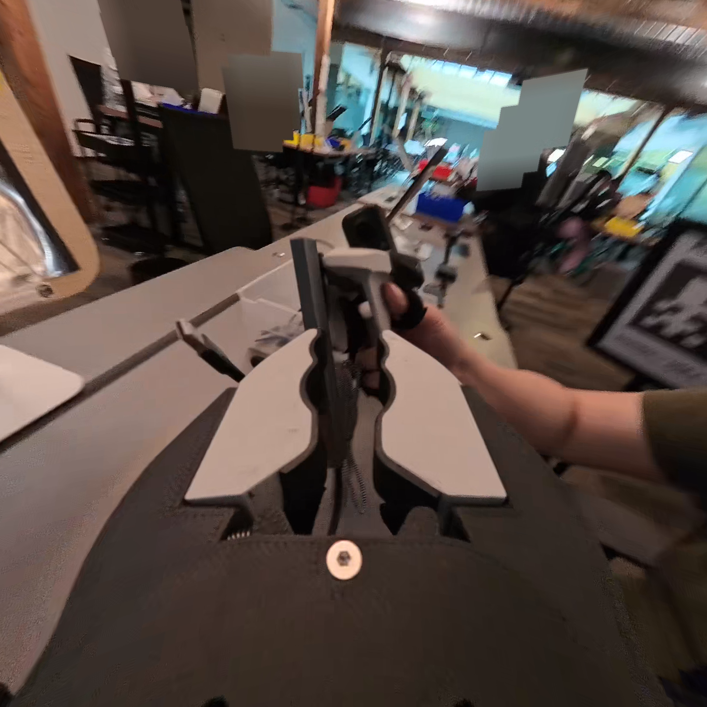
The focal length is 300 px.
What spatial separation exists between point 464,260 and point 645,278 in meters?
0.734

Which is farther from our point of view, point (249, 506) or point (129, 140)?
point (129, 140)

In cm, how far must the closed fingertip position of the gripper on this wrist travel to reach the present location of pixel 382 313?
6.3

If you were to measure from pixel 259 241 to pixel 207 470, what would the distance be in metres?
1.229

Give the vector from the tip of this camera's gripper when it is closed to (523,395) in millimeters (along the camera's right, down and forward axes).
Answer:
(183, 54, 174)

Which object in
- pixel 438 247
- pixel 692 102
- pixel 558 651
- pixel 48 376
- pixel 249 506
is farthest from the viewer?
pixel 692 102

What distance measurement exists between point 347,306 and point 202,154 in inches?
36.51

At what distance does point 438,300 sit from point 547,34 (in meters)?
6.178

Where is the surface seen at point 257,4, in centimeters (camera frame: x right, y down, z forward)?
(-152.7, -556.1, 472.2)

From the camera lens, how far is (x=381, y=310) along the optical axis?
202mm

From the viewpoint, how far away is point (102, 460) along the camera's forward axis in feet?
0.989

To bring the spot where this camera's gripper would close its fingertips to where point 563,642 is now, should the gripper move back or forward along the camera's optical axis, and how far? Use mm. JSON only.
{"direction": "back", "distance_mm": 103}

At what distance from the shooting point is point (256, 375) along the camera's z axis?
3.87 inches

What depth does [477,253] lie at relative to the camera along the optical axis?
142.6 cm

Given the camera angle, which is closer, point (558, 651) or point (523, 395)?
point (558, 651)

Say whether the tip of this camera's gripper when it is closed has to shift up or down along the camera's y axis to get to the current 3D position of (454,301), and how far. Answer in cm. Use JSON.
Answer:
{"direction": "up", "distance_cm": 15.0}

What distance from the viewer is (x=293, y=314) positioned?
1.362 feet

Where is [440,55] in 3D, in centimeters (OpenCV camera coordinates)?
(144.8, -494.3, 491.2)

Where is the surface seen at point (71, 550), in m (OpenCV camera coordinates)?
(-0.228, 0.160, 0.240)

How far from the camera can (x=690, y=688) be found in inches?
10.00

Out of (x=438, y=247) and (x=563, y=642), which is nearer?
(x=563, y=642)

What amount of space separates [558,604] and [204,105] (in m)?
2.592

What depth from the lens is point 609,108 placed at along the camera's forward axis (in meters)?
4.934

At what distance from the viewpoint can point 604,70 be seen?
4.335 meters

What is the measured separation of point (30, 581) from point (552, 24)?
6640mm

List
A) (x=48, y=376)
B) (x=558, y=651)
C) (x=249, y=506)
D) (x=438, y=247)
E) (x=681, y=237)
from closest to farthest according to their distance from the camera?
(x=558, y=651)
(x=249, y=506)
(x=48, y=376)
(x=681, y=237)
(x=438, y=247)

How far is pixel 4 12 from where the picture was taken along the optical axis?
5.470 ft
